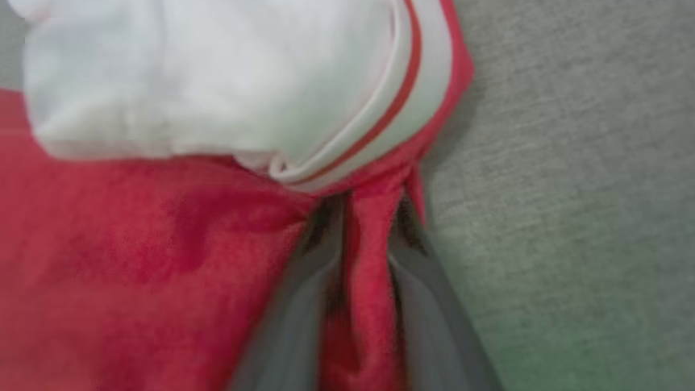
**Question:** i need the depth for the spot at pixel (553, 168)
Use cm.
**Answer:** about 9.6cm

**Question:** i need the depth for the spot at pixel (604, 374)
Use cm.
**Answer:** about 8.3cm

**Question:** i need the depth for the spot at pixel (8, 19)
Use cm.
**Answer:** about 20.4cm

